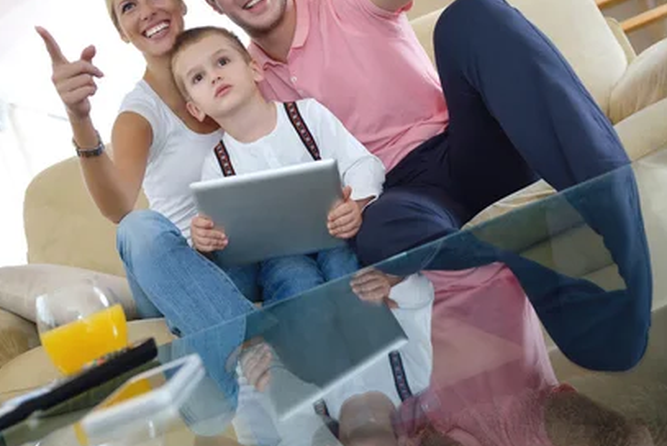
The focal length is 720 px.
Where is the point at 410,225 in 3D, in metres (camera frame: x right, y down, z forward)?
(0.11, 0.00, 1.10)

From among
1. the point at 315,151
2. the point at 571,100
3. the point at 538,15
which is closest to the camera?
the point at 571,100

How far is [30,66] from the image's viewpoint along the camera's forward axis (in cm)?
358

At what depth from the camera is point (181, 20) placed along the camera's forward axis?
153 centimetres

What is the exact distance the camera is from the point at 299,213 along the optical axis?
3.86ft

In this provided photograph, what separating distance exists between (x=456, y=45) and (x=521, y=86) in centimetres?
13

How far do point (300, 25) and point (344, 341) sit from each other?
2.89 feet

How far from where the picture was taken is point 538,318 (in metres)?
0.56

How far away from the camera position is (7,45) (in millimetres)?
3339

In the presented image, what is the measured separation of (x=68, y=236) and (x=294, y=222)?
3.62 feet

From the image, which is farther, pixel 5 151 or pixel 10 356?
pixel 5 151

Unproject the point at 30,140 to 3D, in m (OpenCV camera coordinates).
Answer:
(-1.55, -0.42, 3.56)

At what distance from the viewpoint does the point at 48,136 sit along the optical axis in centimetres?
377

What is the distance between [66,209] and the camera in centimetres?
207

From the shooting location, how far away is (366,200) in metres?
1.28

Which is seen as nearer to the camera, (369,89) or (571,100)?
(571,100)

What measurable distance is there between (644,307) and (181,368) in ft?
1.45

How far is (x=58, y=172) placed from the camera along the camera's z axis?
2129mm

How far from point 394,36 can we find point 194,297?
0.62 m

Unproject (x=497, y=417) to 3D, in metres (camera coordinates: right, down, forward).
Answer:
(0.09, 0.11, 0.43)

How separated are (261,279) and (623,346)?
2.90 feet

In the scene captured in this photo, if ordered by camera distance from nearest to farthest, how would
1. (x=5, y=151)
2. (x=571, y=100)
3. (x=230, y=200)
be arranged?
(x=571, y=100)
(x=230, y=200)
(x=5, y=151)

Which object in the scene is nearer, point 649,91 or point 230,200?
point 230,200
